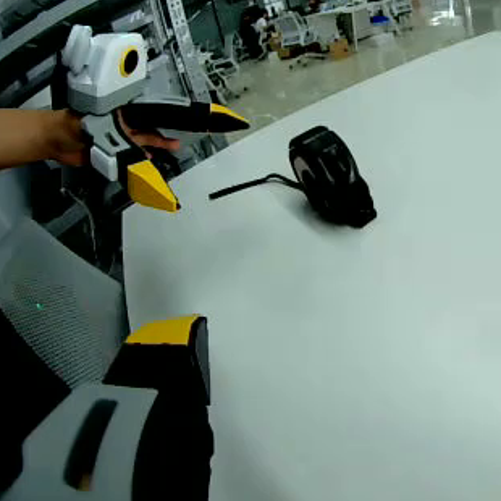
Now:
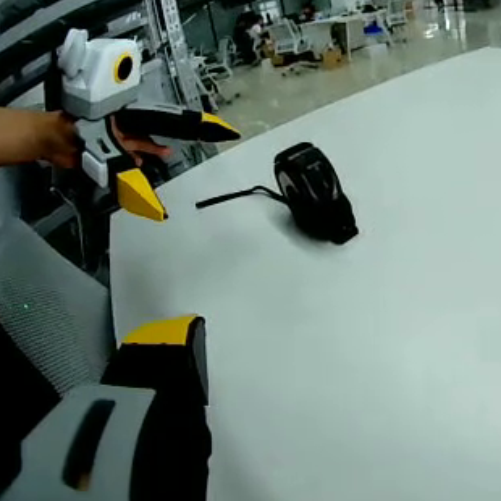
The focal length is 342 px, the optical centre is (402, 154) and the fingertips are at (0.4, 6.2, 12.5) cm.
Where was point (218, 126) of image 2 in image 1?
[228, 117]
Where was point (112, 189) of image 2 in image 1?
[123, 184]
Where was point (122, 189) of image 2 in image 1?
[132, 182]
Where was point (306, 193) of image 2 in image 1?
[323, 177]
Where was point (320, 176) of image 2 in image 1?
[337, 160]
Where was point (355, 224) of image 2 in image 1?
[374, 206]
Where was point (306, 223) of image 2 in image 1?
[323, 208]
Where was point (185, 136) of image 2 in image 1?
[194, 129]
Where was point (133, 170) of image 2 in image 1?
[143, 162]
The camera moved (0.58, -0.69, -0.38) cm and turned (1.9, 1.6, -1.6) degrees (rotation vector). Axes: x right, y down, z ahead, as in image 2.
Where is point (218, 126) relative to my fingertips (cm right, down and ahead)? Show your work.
Same point in image 1: (228, 117)
Lens distortion: too large to triangulate
Depth ≈ 28.7 cm
Right of the camera ≈ -17.2 cm
Down from the camera ≈ -2.6 cm
Offset = (right, down, depth) − fingertips = (-17.2, -2.6, 28.7) − (0.4, 6.2, 12.5) = (-17.6, -8.8, 16.2) cm
Is that point where the fingertips would close? no
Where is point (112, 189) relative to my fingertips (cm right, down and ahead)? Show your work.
Same point in image 1: (123, 184)
Lens distortion: too large to triangulate
Depth ≈ 18.6 cm
Right of the camera ≈ -21.7 cm
Down from the camera ≈ 2.6 cm
Offset = (right, down, depth) − fingertips = (-21.7, 2.6, 18.6) − (0.4, 6.2, 12.5) = (-22.1, -3.6, 6.1) cm
Is that point where the fingertips would close? no
